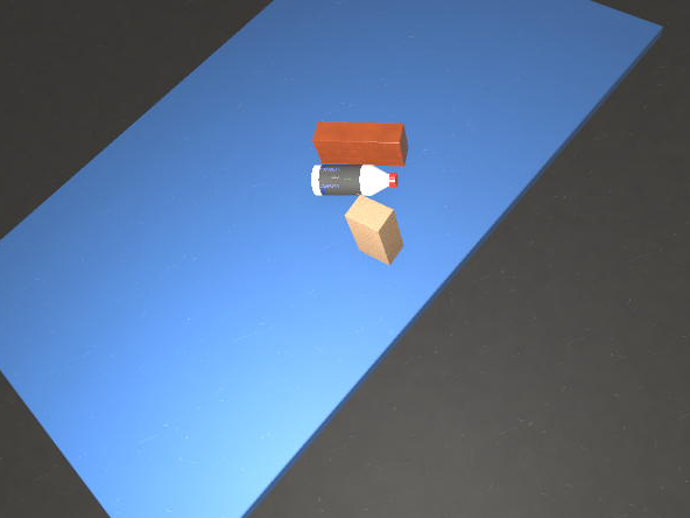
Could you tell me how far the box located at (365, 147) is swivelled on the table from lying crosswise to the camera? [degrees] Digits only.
13

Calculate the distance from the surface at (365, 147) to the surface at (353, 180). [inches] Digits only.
3.2

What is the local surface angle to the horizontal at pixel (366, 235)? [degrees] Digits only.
90

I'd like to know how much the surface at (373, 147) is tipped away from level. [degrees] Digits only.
88

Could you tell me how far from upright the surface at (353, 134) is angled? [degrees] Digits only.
90

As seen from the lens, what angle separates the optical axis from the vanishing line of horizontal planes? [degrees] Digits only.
58

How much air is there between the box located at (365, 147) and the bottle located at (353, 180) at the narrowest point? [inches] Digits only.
1.2

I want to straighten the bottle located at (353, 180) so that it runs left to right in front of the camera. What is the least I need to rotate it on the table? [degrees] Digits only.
9

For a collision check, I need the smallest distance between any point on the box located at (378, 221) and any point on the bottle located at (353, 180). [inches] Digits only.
2.8

